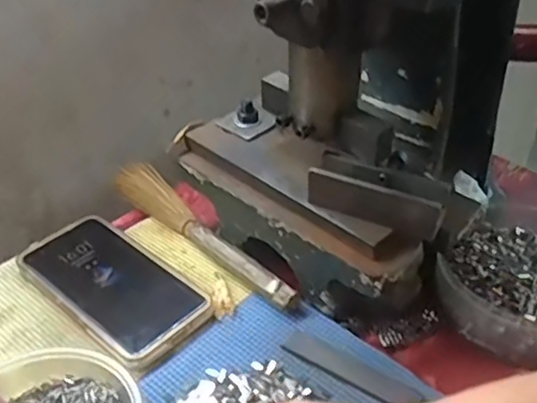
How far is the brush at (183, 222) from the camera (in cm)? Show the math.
Opposite edges: (124, 166), (287, 308)
Real span across the line of sight ≈ 17.9 cm
Span in pixels = √((287 − 124)² + (308 − 166)²) = 216 px
Focal length ≈ 620 px
Distance = focal length × real span ÷ span in pixels = 620 × 17.9 ÷ 216 = 51.4 cm
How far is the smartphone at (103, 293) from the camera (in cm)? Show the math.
Opposite edges: (53, 233), (178, 342)
Real span across the line of sight ≈ 12.4 cm
Span in pixels = √((178 − 53)² + (342 − 233)²) = 166 px
Distance = focal length × real span ÷ span in pixels = 620 × 12.4 ÷ 166 = 46.3 cm
